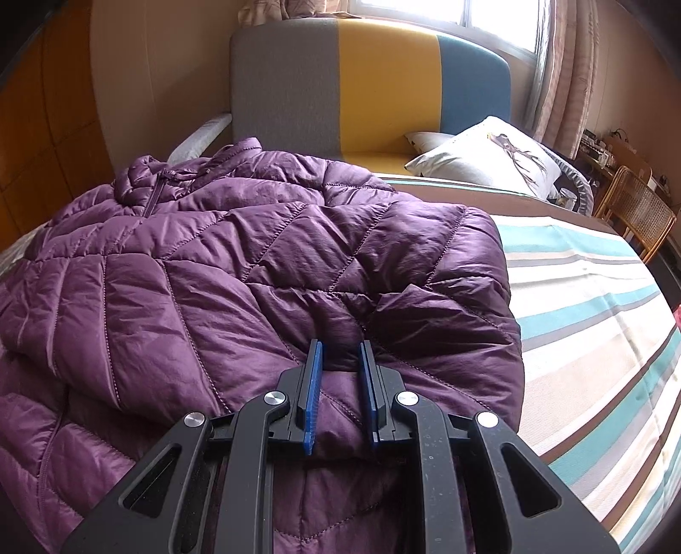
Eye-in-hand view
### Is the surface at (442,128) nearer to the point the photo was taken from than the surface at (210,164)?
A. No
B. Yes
A

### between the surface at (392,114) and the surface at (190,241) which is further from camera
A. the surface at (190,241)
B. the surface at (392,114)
B

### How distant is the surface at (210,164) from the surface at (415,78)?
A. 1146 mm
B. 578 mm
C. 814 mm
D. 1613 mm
C

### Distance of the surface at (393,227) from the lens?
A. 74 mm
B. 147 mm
B

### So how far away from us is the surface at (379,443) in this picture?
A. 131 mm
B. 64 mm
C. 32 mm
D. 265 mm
B

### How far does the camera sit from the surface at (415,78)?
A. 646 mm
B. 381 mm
A

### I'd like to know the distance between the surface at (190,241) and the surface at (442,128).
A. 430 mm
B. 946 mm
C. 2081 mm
B

